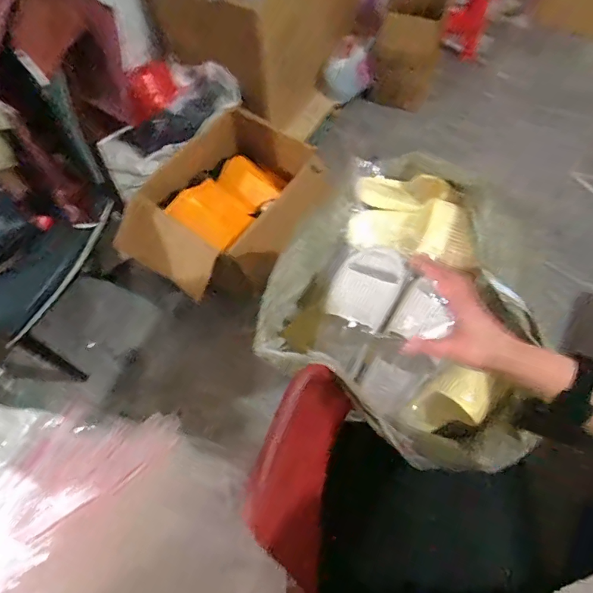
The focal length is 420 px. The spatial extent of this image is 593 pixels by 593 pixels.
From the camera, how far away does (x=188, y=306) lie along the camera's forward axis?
1.51m

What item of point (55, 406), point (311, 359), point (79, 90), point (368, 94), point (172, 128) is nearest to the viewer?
point (311, 359)

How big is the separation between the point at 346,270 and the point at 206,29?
138.4 centimetres

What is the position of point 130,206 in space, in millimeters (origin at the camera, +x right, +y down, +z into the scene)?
(-539, -290, 1371)

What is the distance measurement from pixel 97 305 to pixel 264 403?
0.69m

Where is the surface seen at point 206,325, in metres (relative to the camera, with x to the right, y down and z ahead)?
(-0.323, 0.104, 1.524)

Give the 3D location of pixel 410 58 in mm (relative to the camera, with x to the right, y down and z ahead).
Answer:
(536, -1122, 1991)

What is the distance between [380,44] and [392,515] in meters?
1.95

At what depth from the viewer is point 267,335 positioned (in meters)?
0.68

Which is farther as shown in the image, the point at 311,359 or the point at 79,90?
the point at 79,90

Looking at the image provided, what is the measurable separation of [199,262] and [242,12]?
872mm

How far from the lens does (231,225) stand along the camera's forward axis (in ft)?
5.08

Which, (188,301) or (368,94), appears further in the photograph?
(368,94)

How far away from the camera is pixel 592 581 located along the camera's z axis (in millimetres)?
467

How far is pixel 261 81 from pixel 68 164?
3.564 feet

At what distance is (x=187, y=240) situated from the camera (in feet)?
4.66

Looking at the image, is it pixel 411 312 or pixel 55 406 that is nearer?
pixel 411 312

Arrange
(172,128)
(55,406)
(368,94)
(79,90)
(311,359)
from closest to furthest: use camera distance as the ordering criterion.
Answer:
(311,359) < (79,90) < (55,406) < (172,128) < (368,94)

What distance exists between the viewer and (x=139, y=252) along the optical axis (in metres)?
1.42

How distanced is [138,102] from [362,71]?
1235mm

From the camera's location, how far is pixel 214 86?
1.65 metres

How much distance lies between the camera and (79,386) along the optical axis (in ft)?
4.78

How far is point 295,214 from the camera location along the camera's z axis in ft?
5.49
